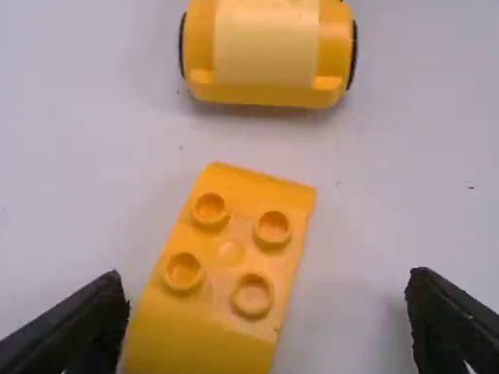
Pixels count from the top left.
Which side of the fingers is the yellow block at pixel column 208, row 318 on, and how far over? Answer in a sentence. Measured sideways from the fingers, the position of the yellow block at pixel column 208, row 318 is 0.5 inches to the left.
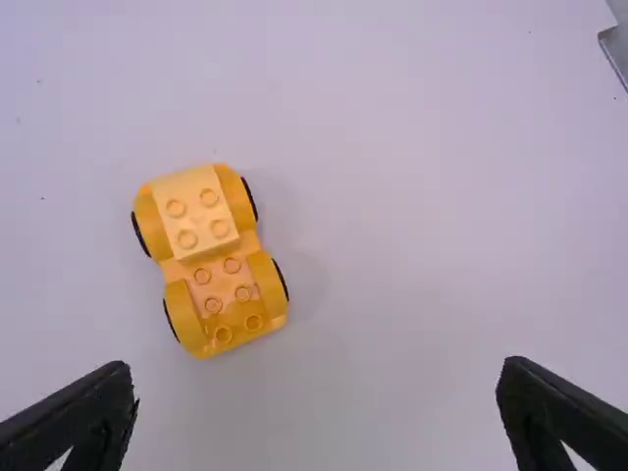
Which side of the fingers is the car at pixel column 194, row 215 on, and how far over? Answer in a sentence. Measured sideways from the fingers, the position of the car at pixel column 194, row 215 is 2.3 inches to the left.
